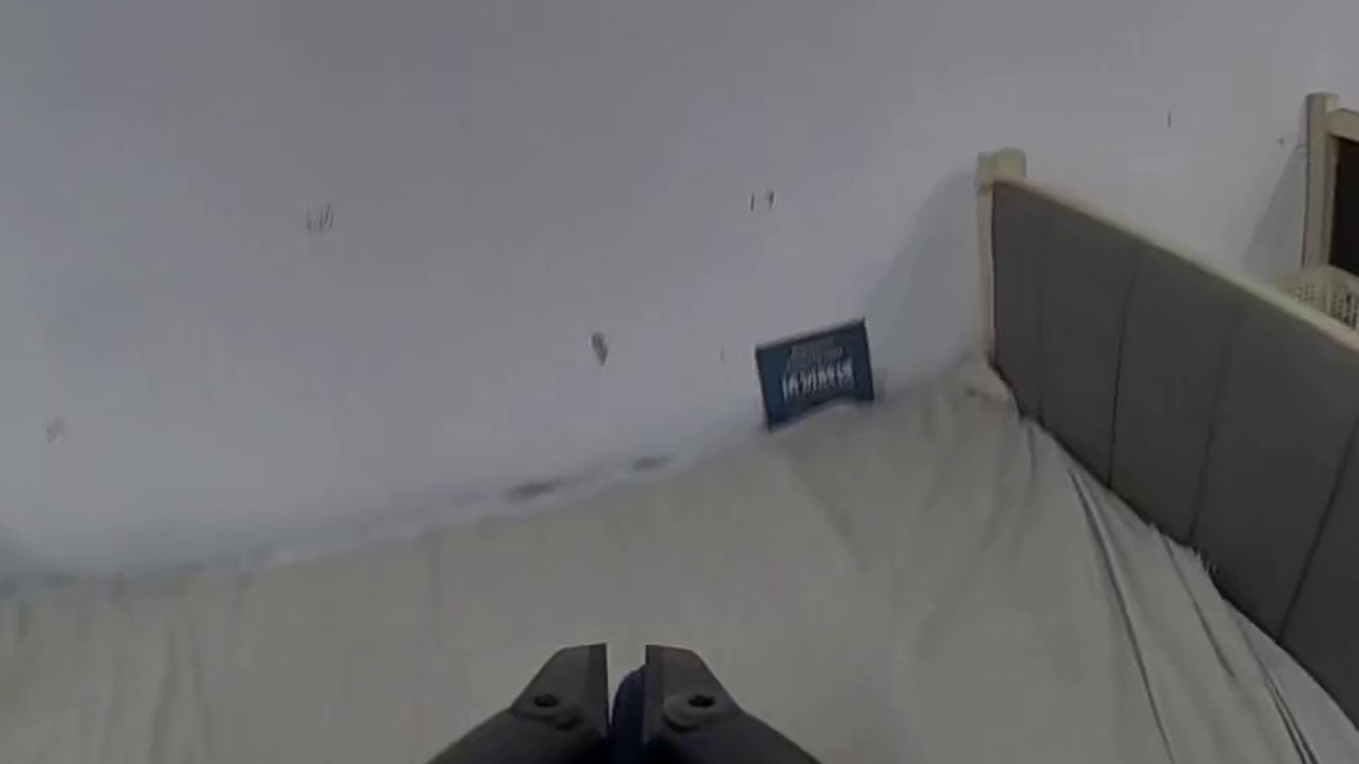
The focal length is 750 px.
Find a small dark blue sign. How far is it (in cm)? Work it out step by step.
Location: (803, 372)
Edges: (762, 388), (871, 359)
Size in pixels = √((871 − 762)² + (388 − 359)²) = 113 px
True size ≈ 17.6 cm
Distance = focal length × true size / size in pixels = 750 × 17.6 / 113 = 116.8 cm
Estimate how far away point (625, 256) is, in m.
1.035
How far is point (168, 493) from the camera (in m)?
1.096
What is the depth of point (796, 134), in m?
0.995
